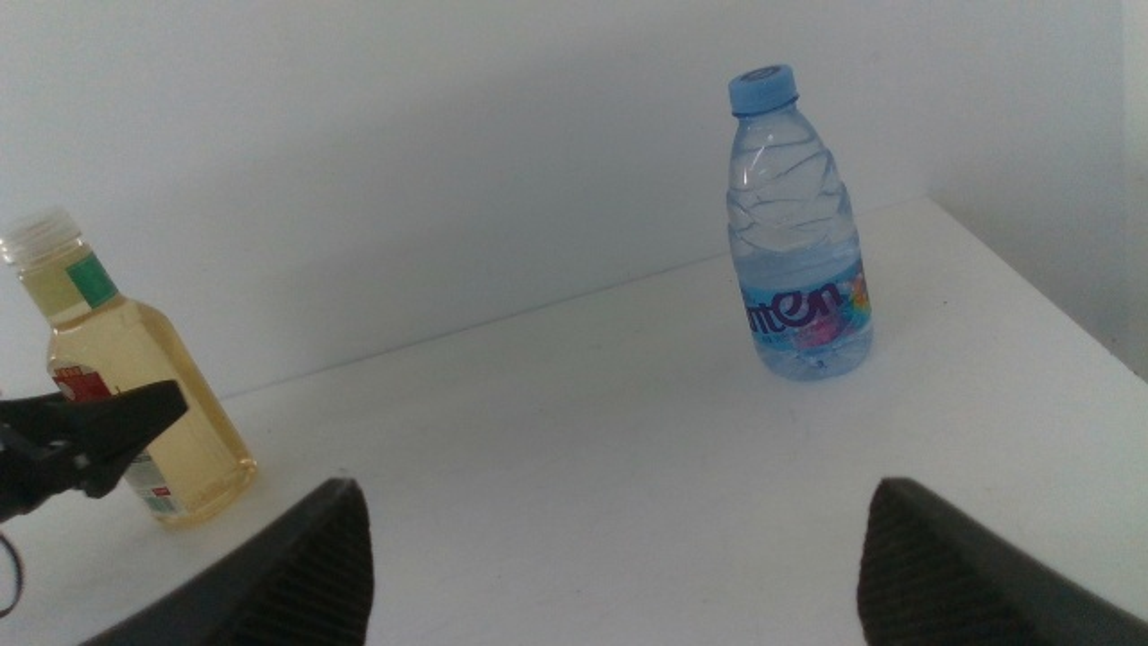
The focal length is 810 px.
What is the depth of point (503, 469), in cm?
46.0
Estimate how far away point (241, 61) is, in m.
0.572
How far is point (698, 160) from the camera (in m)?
0.596
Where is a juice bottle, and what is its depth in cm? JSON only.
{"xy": [201, 431], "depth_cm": 51.4}
